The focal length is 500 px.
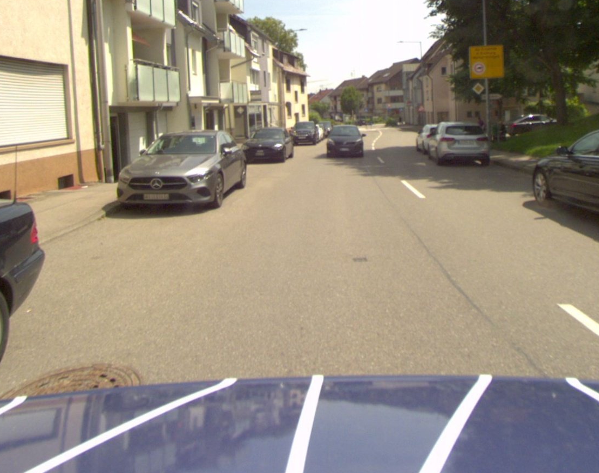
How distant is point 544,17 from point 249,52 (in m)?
18.9

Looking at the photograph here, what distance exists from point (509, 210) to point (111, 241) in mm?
7034

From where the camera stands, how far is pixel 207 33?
21943 mm

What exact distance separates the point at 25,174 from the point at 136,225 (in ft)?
12.4

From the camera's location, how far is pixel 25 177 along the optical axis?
1067 cm

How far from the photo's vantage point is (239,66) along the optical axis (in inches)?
1282

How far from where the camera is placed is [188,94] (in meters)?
20.7

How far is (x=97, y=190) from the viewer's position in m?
12.5

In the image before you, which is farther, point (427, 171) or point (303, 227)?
point (427, 171)

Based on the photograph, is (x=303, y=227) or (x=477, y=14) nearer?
(x=303, y=227)

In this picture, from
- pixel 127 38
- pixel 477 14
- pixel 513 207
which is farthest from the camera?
pixel 477 14

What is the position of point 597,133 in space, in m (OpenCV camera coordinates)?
(12.66, -4.32, 20.13)

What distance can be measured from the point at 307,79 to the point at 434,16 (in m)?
33.4

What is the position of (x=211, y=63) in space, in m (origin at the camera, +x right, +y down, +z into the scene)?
(-4.82, -9.36, 25.86)

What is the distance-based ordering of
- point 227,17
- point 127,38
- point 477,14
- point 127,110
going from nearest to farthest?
point 127,38
point 127,110
point 477,14
point 227,17

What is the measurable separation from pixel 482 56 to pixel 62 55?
696 inches

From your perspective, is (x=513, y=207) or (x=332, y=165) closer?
(x=513, y=207)

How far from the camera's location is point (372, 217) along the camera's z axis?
9.07 meters

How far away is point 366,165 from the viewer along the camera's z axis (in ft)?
63.6

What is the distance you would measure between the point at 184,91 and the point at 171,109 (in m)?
0.94

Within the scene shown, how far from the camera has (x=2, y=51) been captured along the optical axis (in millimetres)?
9539

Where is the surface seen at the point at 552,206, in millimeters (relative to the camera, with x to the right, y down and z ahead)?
(4254, -512, 8240)

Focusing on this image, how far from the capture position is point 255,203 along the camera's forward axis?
10.6 m
